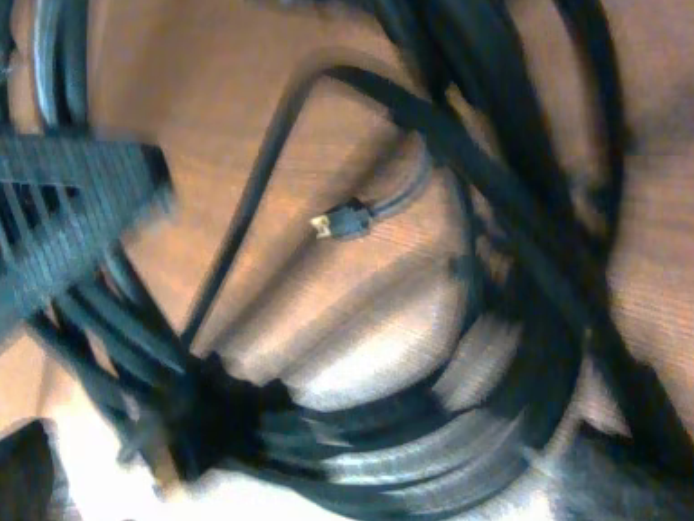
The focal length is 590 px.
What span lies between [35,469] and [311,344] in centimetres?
26.7

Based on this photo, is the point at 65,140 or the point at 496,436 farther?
the point at 496,436

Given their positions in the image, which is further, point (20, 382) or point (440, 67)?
point (20, 382)

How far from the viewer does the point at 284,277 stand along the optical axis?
0.380m

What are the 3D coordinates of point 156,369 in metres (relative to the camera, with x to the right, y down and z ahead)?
(-0.044, 0.025, 0.134)

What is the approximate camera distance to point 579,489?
0.306 feet

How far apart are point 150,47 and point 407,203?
439 millimetres

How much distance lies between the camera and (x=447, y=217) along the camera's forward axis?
284 millimetres

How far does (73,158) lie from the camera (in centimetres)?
11.6

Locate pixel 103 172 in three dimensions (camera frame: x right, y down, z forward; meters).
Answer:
(-0.050, -0.018, 0.118)

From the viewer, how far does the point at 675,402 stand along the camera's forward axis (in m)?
0.203

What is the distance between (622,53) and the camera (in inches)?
9.00

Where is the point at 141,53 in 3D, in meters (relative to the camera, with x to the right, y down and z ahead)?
(-0.230, -0.231, 0.636)

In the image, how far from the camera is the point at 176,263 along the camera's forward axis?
1.657 ft

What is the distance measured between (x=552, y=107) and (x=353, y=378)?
0.169 metres

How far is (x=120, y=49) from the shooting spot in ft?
2.280

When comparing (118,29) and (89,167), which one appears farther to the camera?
(118,29)

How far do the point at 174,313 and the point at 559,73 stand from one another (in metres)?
0.366

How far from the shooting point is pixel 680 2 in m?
0.215

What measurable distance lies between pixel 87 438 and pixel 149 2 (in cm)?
48.6

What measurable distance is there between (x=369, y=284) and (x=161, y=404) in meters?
0.195

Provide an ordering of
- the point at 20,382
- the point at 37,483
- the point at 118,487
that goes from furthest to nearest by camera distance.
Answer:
the point at 20,382 → the point at 118,487 → the point at 37,483

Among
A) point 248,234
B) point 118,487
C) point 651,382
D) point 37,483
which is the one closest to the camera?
point 37,483
